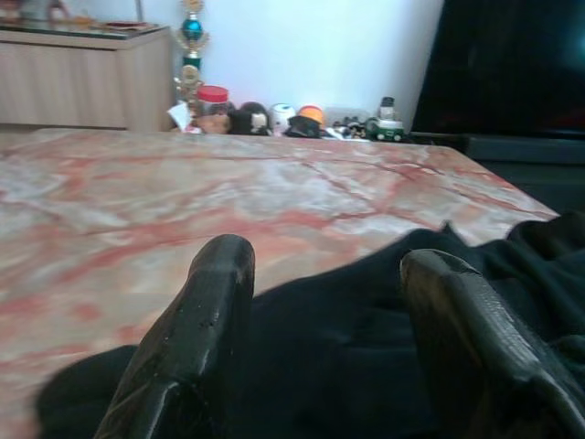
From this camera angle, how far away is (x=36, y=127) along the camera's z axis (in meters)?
0.776

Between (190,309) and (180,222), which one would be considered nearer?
(190,309)

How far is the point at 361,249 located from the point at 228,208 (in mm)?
178

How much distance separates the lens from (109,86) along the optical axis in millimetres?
752

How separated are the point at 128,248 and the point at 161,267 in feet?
0.170

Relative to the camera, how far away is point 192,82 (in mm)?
1207

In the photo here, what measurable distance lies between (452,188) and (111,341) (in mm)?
535

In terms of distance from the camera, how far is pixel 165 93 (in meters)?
1.083

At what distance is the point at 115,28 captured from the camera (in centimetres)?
83.2

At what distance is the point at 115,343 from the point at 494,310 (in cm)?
28.3

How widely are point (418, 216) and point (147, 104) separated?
0.704m

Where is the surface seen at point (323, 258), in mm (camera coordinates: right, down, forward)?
(29, 41, 399)

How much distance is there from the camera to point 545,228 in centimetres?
38.7

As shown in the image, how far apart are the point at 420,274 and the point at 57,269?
36.5cm

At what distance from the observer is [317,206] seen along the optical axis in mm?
505

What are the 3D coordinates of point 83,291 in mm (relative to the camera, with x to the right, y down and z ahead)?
(-186, 62, 326)

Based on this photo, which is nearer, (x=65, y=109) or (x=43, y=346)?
(x=43, y=346)

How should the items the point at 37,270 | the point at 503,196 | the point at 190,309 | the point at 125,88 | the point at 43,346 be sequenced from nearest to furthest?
the point at 190,309
the point at 43,346
the point at 37,270
the point at 503,196
the point at 125,88

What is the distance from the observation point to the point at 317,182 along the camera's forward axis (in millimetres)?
582

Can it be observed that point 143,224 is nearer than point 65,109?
Yes

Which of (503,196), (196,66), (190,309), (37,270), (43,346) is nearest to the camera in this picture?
(190,309)

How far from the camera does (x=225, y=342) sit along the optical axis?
0.208ft

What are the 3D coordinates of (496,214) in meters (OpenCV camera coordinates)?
(0.290, -0.008, 0.537)
